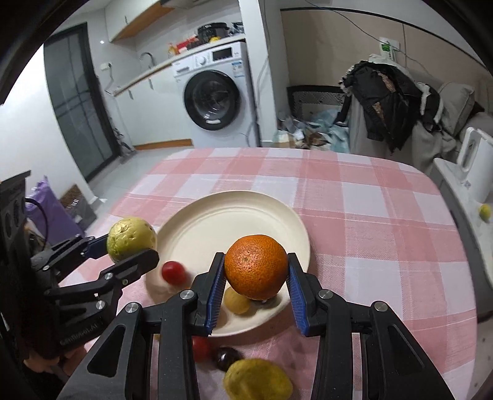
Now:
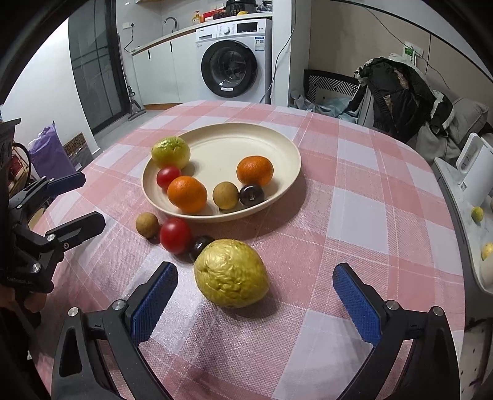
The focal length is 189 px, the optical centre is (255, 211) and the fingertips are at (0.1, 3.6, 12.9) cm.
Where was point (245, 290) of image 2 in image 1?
out of view
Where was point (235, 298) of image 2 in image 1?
out of view
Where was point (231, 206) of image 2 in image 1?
[245, 311]
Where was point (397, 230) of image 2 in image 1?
[411, 289]
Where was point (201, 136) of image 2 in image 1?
[195, 212]
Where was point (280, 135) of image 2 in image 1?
[280, 203]
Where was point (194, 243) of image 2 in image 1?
[217, 354]
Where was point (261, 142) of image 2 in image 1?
[262, 212]
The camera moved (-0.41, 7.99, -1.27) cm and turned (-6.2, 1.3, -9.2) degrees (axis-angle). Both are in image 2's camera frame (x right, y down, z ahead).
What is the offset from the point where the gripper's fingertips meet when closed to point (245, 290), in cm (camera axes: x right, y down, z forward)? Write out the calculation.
In image 1: out of view, so can't triangulate
Estimated depth ≈ 11.0 cm
Right of the camera ≈ -0.6 cm
Down from the camera ≈ 4.9 cm
Offset = (right, down, depth) − fingertips = (-0.6, 4.9, 11.0) − (0.1, 3.6, 12.9) = (-0.7, 1.3, -1.9) cm
Would the fingertips close on that exact spot? yes
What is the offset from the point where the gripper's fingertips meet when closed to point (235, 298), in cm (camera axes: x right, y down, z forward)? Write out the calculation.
In image 1: out of view, so can't triangulate
Estimated depth ≈ 11.0 cm
Right of the camera ≈ -1.2 cm
Down from the camera ≈ 5.5 cm
Offset = (right, down, depth) − fingertips = (-1.2, 5.5, 11.0) − (0.1, 3.6, 12.9) = (-1.3, 1.9, -1.9) cm
Would the fingertips close on that exact spot? maybe
